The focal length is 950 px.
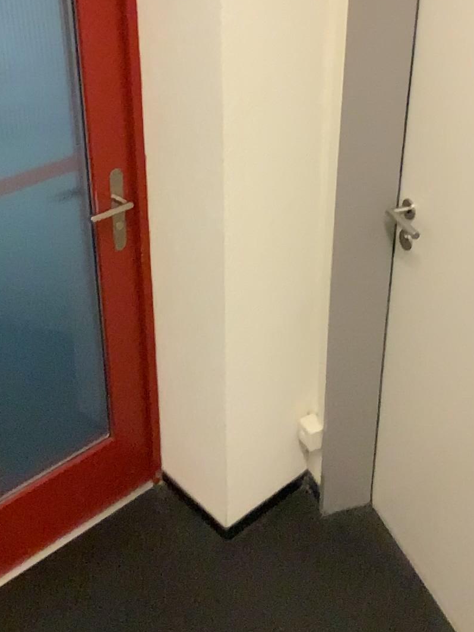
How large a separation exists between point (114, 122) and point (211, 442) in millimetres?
897

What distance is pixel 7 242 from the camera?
221 cm

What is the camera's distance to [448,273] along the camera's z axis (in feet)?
7.05

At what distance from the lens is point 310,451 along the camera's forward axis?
283 centimetres

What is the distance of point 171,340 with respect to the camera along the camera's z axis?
251 centimetres

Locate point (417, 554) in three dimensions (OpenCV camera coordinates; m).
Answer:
(0.48, 0.64, 2.63)

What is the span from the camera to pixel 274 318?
8.23 ft

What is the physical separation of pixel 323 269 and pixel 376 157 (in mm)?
371

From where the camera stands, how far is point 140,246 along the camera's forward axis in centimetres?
240

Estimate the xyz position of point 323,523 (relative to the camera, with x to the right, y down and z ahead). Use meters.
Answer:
(0.25, 0.59, 2.80)

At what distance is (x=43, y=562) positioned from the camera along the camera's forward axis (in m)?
2.69

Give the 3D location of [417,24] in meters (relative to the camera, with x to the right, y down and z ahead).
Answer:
(0.40, -0.64, 2.02)

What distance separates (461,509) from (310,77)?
1087 millimetres

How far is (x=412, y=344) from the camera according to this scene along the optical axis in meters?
2.40

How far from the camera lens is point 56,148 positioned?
7.20 feet
